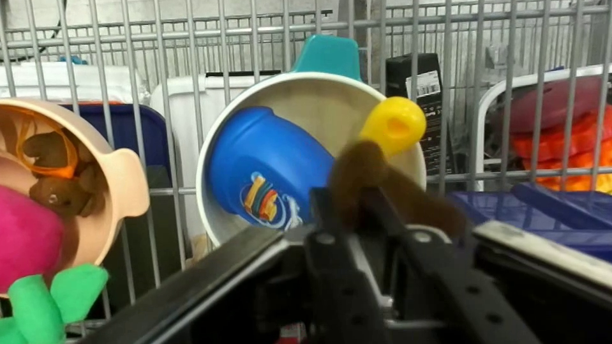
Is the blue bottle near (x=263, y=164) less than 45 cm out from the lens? Yes.
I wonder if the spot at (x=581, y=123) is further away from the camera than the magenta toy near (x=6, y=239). Yes.
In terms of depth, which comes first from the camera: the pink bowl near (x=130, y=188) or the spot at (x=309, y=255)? Between the pink bowl near (x=130, y=188) and the spot at (x=309, y=255), the one that comes first in depth is the spot at (x=309, y=255).
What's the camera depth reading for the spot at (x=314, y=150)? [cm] Looking through the camera, the spot at (x=314, y=150) is about 25.0 cm away.
